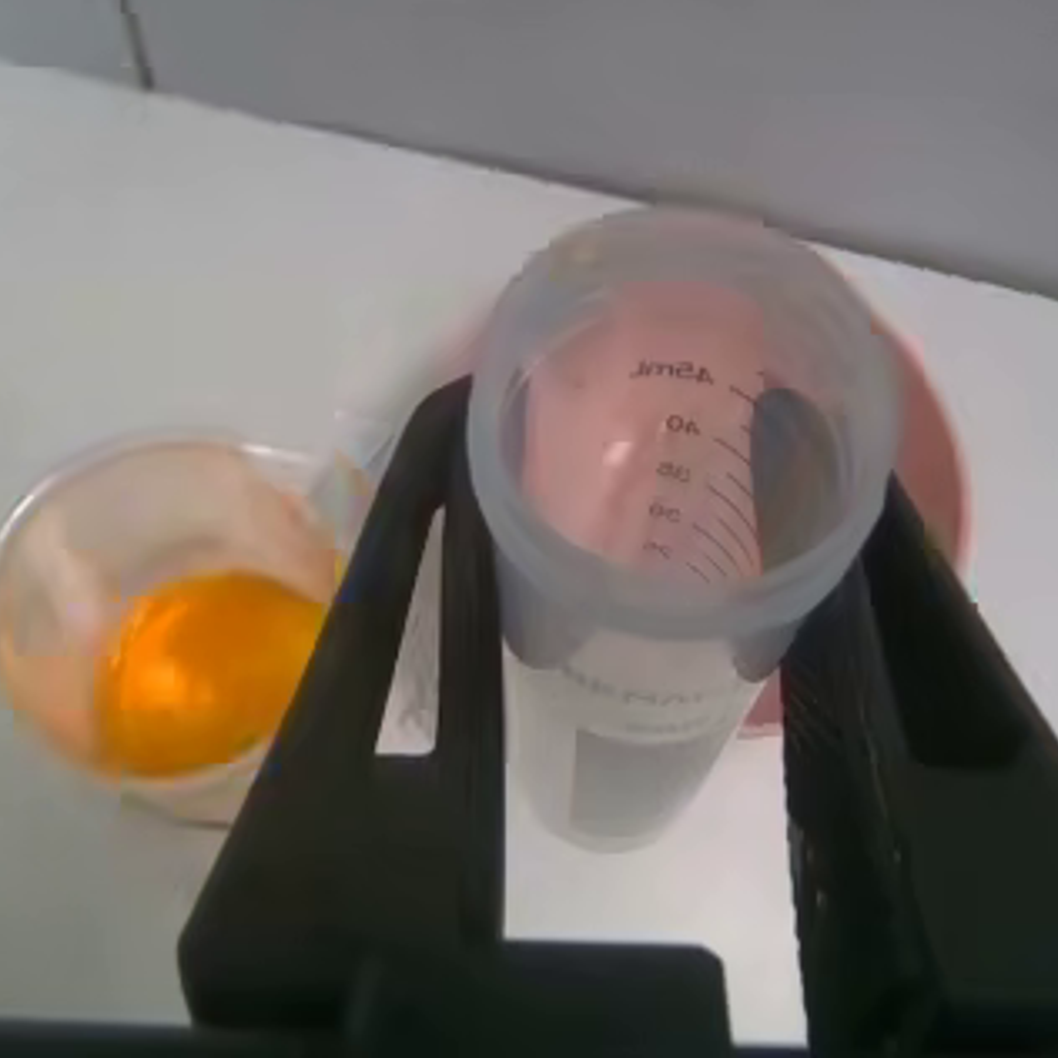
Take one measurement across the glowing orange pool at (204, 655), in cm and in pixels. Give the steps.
Real span ≈ 6.5 cm
Edge pixels: (153, 776), (241, 570)
Span in pixels = √((241 - 153)² + (776 - 570)²) = 224 px
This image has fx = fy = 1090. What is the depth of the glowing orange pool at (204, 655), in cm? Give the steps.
Depth = focal length × real span / span in pixels = 1090 × 6.5 / 224 = 31.6 cm
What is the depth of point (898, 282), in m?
0.417
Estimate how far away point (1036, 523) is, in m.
0.385
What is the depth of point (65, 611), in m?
0.282
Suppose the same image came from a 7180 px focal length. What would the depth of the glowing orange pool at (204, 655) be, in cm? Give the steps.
Depth = focal length × real span / span in pixels = 7180 × 6.5 / 224 = 208.3 cm
